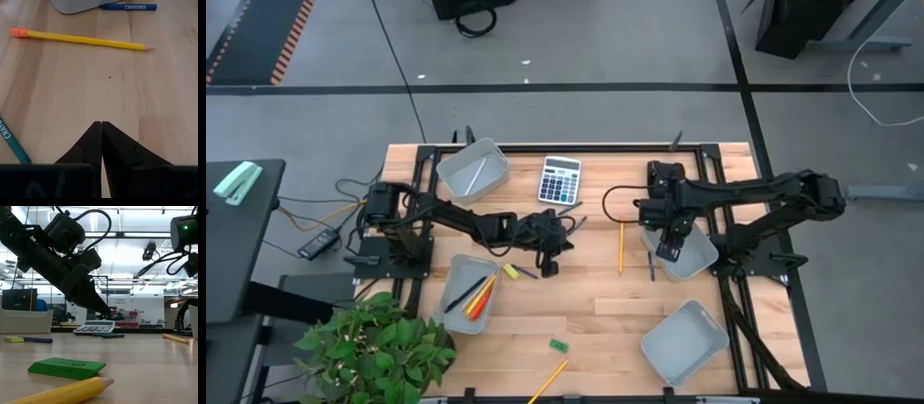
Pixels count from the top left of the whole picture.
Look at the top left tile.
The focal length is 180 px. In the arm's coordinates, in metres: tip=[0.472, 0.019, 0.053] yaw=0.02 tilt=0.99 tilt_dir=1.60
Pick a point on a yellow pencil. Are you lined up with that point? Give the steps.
Yellow pencil: pixel (82, 40)
Going straight down, the gripper lands at: (100, 161)
Offset right in the image ≈ -0.018 m
Offset up in the image ≈ 0.148 m
Image right, in the arm's axes = (cos(yaw), sin(yaw)) = (cos(0.02), sin(0.02)) = (1.000, 0.020)
Image up, in the arm's axes = (-sin(yaw), cos(yaw)) = (-0.020, 1.000)
Move = offset right * image right + offset up * image up = -0.018 * (1.000, 0.020) + 0.148 * (-0.020, 1.000) = (-0.021, 0.148) m
Target = tip + move = (0.472, 0.019) + (-0.021, 0.148) = (0.451, 0.167) m
Distance to move = sqrt((-0.021)^2 + 0.148^2) = 0.149 m
Lined up (within 0.02 m)? 0.149 >= 0.02, so no
